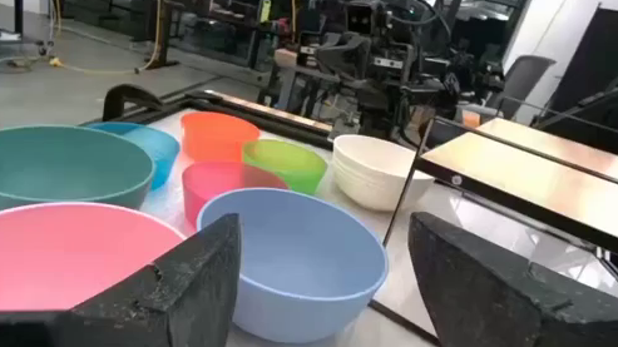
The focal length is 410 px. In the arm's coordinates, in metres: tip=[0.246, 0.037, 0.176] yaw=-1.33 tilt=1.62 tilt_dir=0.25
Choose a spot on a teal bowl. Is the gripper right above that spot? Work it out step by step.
Teal bowl: pixel (18, 167)
Where the gripper would land: below the picture
Error right in the picture ≈ -0.236 m
Error up in the picture ≈ 0.250 m
Picture right, in the arm's axes = (cos(yaw), sin(yaw)) = (cos(-1.33), sin(-1.33)) = (0.238, -0.971)
Picture up, in the arm's axes = (-sin(yaw), cos(yaw)) = (0.971, 0.238)
Move = error right × picture right + error up × picture up = -0.236 × (0.238, -0.971) + 0.250 × (0.971, 0.238) = (0.187, 0.289) m
Target = tip + move = (0.246, 0.037) + (0.187, 0.289) = (0.433, 0.326) m
Distance to move = √(0.187² + 0.289²) = 0.344 m
Lined up (within 0.02 m)? 0.344 ≥ 0.02, so no
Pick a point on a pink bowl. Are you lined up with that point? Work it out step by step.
Pink bowl: pixel (213, 177)
Where the gripper would land: below the picture
Error right in the picture ≈ -0.071 m
Error up in the picture ≈ 0.351 m
Picture right, in the arm's axes = (cos(yaw), sin(yaw)) = (cos(-1.33), sin(-1.33)) = (0.238, -0.971)
Picture up, in the arm's axes = (-sin(yaw), cos(yaw)) = (0.971, 0.238)
Move = error right × picture right + error up × picture up = -0.071 × (0.238, -0.971) + 0.351 × (0.971, 0.238) = (0.324, 0.152) m
Target = tip + move = (0.246, 0.037) + (0.324, 0.152) = (0.570, 0.189) m
Distance to move = √(0.324² + 0.152²) = 0.358 m
Lined up (within 0.02 m)? 0.358 ≥ 0.02, so no
